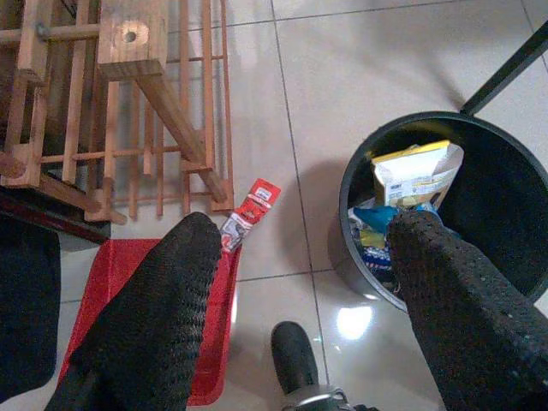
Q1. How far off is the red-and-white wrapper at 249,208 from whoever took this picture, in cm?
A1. roughly 66.0 cm

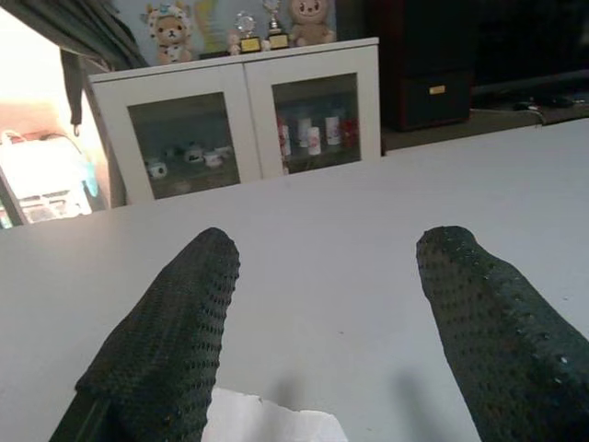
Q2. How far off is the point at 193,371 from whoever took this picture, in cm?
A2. roughly 6.7 cm

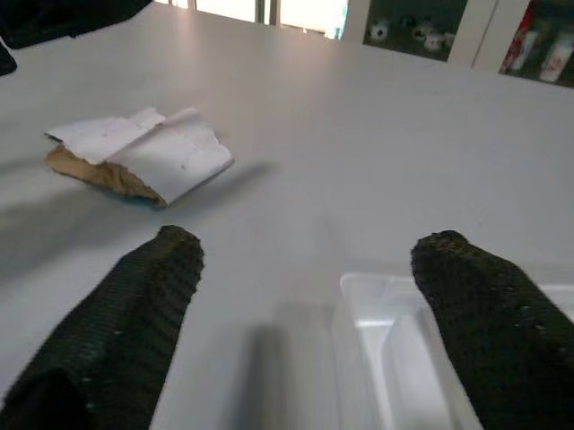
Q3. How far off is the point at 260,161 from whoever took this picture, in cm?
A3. roughly 25.3 cm

